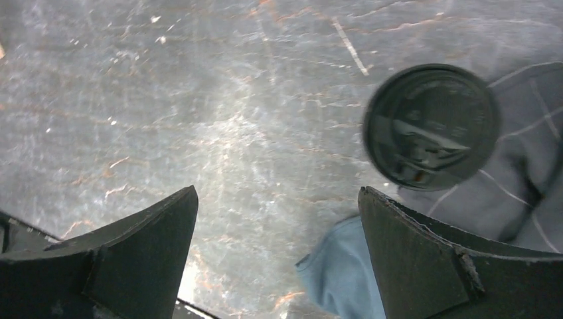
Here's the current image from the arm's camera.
Q: Estimate the distance between the camera and pixel (x=99, y=242). No need to be exact.
A: about 77 mm
Q: Estimate the distance between the camera and pixel (x=507, y=24). No need to be exact.
A: about 270 mm
Q: Estimate the distance between the camera and pixel (x=512, y=22). No need to be exact.
A: about 269 mm
Q: Estimate the distance between the camera and pixel (x=350, y=207). No need to be exact.
A: about 333 mm
Q: Estimate the distance between the camera and pixel (x=87, y=123). No need to be exact.
A: about 389 mm
Q: Estimate the distance between the camera and pixel (x=465, y=187). No need to be exact.
A: about 291 mm
Q: What's the distance from my viewpoint to pixel (x=84, y=175)? No need to be exact.
A: about 406 mm
